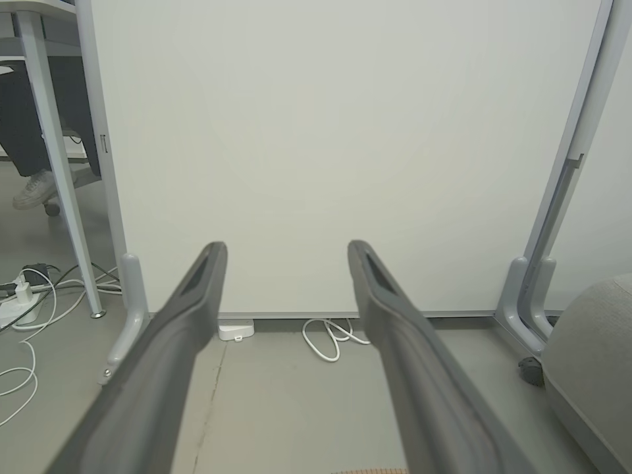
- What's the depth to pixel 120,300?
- 37.6 inches.
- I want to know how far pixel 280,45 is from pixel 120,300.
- 33.8 inches.
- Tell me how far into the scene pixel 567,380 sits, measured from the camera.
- 23.3 inches.
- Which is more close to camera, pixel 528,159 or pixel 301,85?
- Pixel 301,85.
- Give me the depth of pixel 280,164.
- 26.3 inches.
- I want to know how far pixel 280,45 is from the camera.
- 22.6 inches.
